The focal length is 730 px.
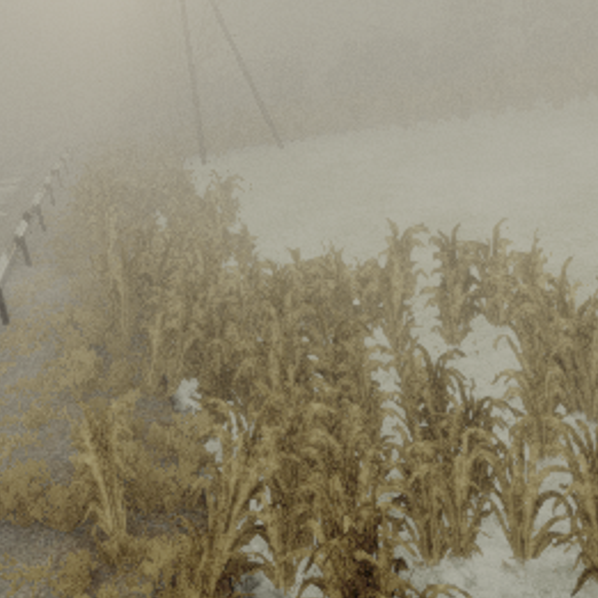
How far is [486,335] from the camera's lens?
42.1ft

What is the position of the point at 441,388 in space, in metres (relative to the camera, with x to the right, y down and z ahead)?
(1.52, 0.98, 8.85)

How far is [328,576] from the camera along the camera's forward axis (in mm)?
6117

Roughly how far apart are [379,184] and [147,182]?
7879 mm

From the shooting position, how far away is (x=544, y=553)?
307 inches

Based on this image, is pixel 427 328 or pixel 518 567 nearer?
pixel 518 567

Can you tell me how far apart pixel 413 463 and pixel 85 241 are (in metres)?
15.4

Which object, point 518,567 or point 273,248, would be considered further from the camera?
point 273,248

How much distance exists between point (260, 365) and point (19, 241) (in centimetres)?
1258

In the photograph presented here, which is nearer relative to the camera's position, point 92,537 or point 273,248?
point 92,537

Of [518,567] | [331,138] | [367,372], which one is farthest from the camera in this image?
[331,138]

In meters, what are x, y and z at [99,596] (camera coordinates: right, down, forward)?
(-1.93, 2.81, 6.97)

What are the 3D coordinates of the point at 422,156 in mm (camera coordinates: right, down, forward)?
(4342, -5340, 27923)

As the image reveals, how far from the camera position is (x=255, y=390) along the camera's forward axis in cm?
964

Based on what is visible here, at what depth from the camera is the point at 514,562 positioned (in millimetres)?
7719

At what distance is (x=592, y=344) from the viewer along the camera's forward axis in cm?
922

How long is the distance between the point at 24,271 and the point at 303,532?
48.4 feet

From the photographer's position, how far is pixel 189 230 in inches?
666

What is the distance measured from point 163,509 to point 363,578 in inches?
133

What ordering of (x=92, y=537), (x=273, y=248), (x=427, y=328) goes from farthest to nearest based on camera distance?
(x=273, y=248), (x=427, y=328), (x=92, y=537)
